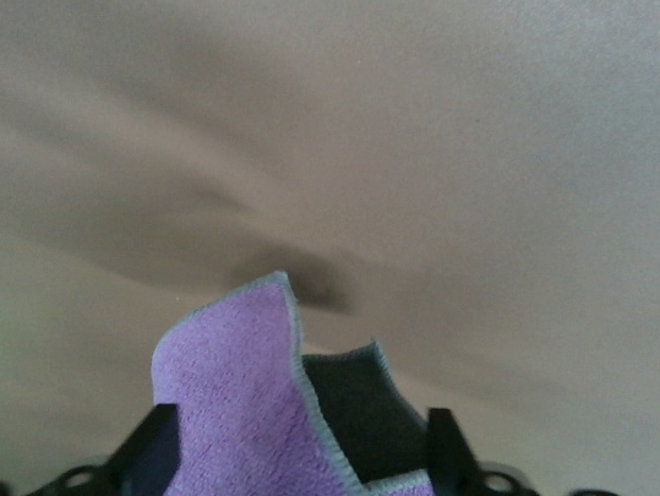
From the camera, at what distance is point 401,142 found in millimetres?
242

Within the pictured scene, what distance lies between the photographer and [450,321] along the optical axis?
31.4 cm

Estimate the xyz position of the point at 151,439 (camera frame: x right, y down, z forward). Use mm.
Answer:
(-49, 53, 130)

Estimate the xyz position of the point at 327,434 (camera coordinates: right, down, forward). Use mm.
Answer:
(-1, 67, 169)

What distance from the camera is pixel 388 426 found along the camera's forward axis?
196 millimetres

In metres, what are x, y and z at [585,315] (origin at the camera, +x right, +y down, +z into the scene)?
(0.166, 0.044, 0.304)

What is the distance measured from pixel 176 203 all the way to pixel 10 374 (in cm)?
23.1

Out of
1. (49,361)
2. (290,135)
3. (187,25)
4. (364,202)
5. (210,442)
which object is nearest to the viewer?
(210,442)

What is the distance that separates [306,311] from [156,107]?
15.4cm

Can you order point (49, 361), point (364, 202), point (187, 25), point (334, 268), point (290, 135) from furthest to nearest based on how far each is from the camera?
point (49, 361) → point (334, 268) → point (364, 202) → point (290, 135) → point (187, 25)

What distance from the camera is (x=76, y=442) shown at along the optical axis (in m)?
0.43

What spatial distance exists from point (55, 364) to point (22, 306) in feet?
0.20

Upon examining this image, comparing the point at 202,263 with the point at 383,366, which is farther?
the point at 202,263

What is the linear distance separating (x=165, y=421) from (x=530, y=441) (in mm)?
351

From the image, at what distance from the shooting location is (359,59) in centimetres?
22.0

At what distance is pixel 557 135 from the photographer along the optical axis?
236 mm

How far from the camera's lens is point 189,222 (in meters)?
0.28

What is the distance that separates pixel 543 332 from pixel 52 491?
29.6 centimetres

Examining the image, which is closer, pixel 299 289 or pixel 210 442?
pixel 210 442

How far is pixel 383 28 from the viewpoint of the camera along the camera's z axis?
0.693 ft

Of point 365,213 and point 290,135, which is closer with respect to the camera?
point 290,135

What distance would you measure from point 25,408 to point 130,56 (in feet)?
1.09

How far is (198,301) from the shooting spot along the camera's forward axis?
0.32 meters
